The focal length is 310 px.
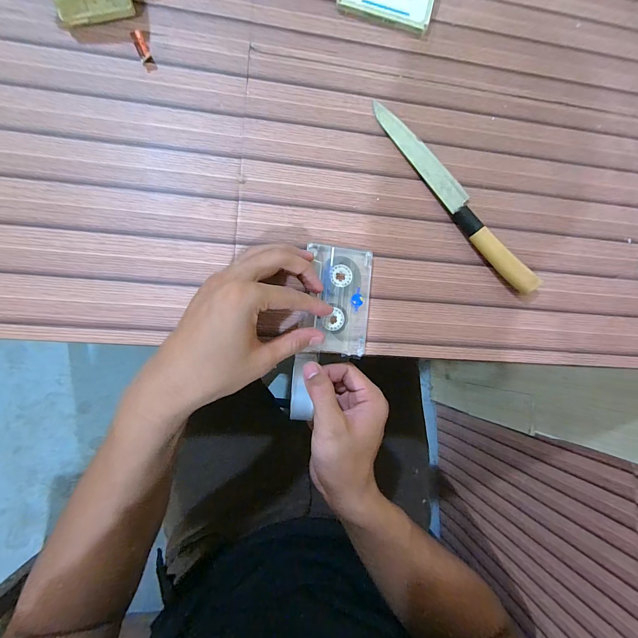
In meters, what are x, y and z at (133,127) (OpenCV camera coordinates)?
(-0.173, -0.178, 0.293)

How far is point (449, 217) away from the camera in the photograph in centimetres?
32.7

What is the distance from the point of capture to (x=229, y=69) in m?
0.314

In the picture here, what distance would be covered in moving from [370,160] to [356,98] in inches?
2.71

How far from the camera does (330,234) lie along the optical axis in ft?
1.018

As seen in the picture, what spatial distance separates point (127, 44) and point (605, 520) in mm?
921

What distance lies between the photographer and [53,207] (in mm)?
277

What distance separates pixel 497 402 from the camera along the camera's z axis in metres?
0.769

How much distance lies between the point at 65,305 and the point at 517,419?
829 millimetres

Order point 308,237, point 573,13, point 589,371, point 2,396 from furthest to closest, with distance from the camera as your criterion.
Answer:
point 2,396 → point 589,371 → point 573,13 → point 308,237

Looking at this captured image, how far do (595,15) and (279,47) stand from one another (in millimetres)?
392

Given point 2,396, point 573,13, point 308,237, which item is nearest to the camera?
point 308,237

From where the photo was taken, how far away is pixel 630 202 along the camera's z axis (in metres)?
0.367

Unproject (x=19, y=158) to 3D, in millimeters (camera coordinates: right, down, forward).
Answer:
(-267, -142, 280)

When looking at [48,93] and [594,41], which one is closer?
[48,93]

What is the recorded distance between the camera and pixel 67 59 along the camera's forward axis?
11.51 inches

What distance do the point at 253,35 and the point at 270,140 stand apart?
0.109 meters

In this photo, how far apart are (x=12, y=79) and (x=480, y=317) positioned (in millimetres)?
493

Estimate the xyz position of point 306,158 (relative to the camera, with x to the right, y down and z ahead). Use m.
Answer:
(-0.012, -0.159, 0.313)

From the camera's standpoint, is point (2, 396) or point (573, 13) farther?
point (2, 396)

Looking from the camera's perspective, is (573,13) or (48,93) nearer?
(48,93)

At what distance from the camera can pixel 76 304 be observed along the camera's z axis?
0.272 metres

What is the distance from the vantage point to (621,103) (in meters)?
0.378
